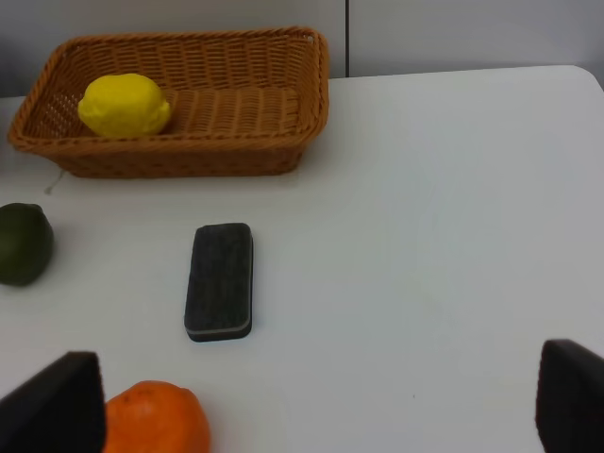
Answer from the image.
Find the distance between the spot at pixel 515,431 and the camera.
a) 0.211 m
b) 0.678 m
c) 0.378 m
-> c
Which is closer to the camera if you compare the spot at pixel 49,150 and the spot at pixel 403,362?
a) the spot at pixel 49,150
b) the spot at pixel 403,362
-> b
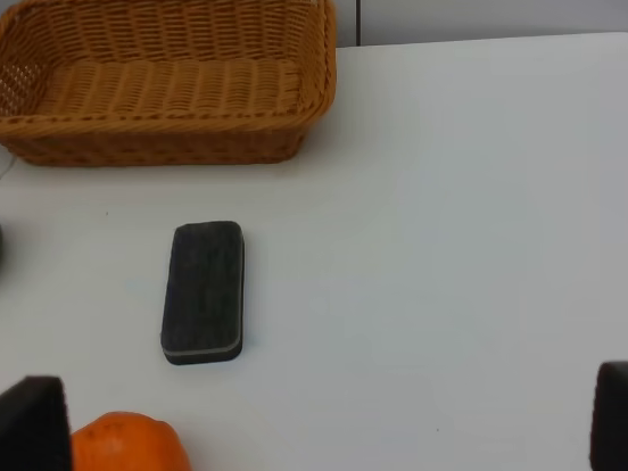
Find the distance between the spot at pixel 217,426 and the camera.
a) 0.407 m
b) 0.204 m
c) 0.102 m
-> a
Which is closer to the camera if you compare the spot at pixel 320,62 and the spot at pixel 336,420?
a) the spot at pixel 336,420
b) the spot at pixel 320,62
-> a
